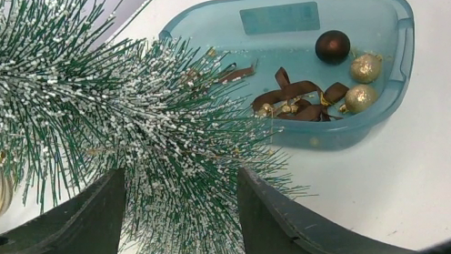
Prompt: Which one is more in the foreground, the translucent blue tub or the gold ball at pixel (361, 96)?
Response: The gold ball.

